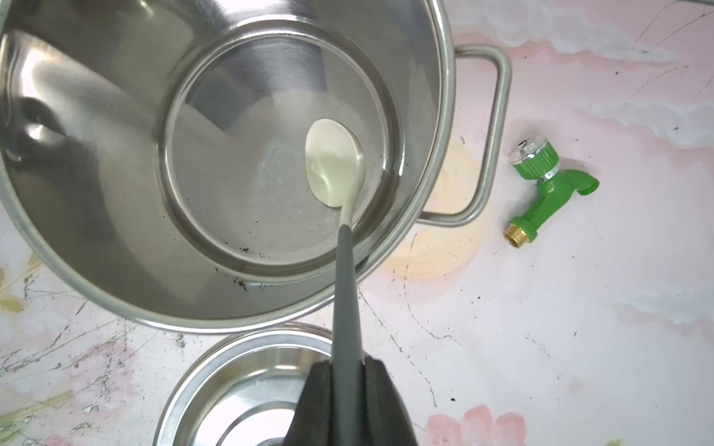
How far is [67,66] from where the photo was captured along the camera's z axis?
0.659 feet

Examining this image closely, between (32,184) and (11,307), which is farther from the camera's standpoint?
(11,307)

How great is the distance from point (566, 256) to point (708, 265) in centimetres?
15.1

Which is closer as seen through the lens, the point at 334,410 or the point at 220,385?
the point at 334,410

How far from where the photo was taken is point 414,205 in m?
0.17

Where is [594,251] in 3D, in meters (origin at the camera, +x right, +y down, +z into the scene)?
(0.251, 0.027, 0.350)

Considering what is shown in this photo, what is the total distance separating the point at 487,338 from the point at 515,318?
3.5cm

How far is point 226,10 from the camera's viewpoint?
0.938ft

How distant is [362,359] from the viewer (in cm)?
9.3

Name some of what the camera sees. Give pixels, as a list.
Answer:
- spoon (345, 258)

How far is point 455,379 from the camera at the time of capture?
1.126 ft

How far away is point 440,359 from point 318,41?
34.0 centimetres

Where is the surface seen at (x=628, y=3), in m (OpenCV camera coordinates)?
(0.307, -0.233, 0.353)

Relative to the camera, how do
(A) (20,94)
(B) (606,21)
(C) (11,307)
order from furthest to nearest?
(B) (606,21) → (C) (11,307) → (A) (20,94)

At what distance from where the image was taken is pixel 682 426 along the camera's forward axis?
13.93 inches

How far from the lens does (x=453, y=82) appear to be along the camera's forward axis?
17.1 centimetres

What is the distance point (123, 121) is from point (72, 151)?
0.224 feet

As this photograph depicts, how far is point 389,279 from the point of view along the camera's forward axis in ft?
1.12
